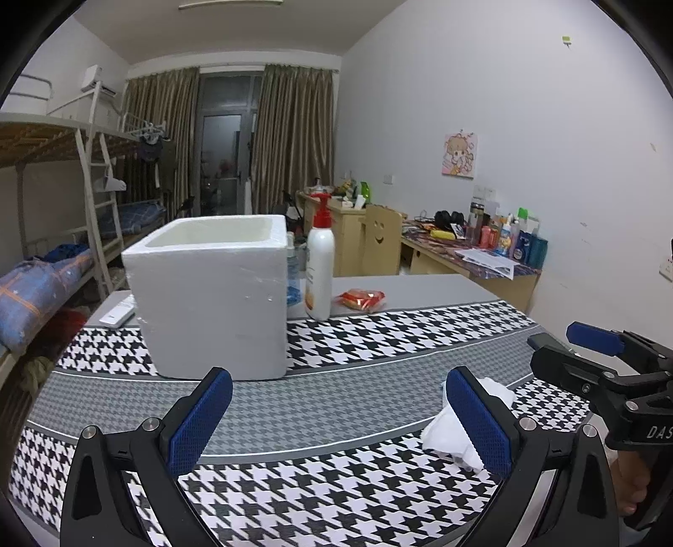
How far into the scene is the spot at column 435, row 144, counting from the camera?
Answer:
~154.8 centimetres
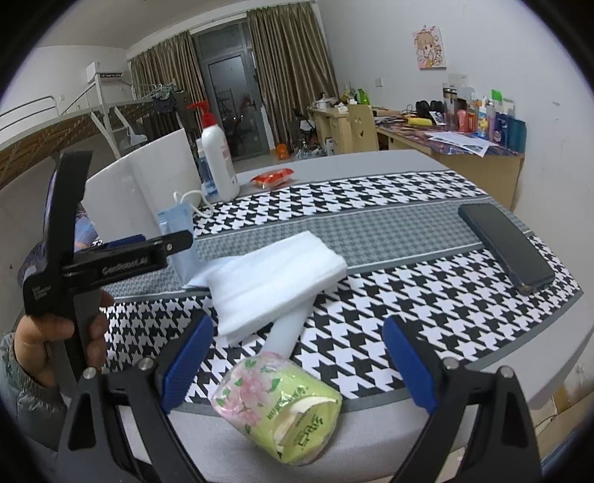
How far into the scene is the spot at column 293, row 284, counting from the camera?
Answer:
~18.0 centimetres
